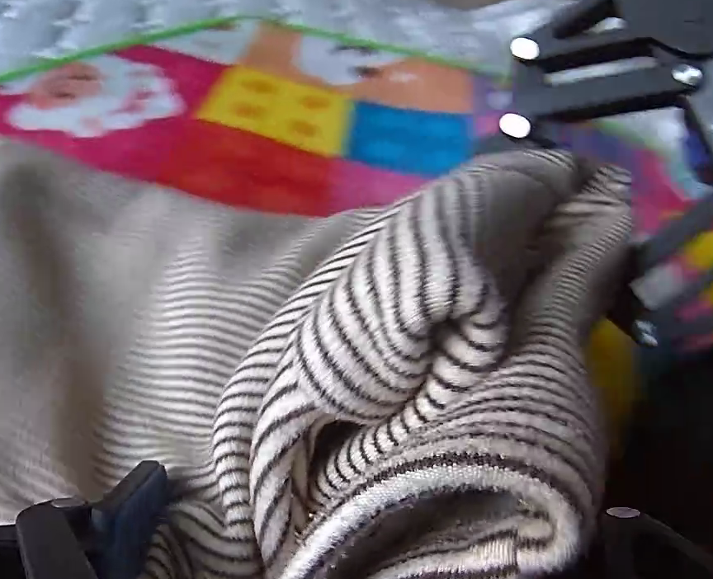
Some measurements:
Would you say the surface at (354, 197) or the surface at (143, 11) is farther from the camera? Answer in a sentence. As for the surface at (354, 197) and the surface at (143, 11), the farther away is the surface at (143, 11).
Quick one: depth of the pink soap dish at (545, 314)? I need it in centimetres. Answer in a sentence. I can't answer that: there isn't a pink soap dish in the photo.
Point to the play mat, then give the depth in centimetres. (266, 126), 40.5cm
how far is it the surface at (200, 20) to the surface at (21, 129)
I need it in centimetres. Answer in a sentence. The surface at (200, 20) and the surface at (21, 129) sit about 27.0cm from each other.
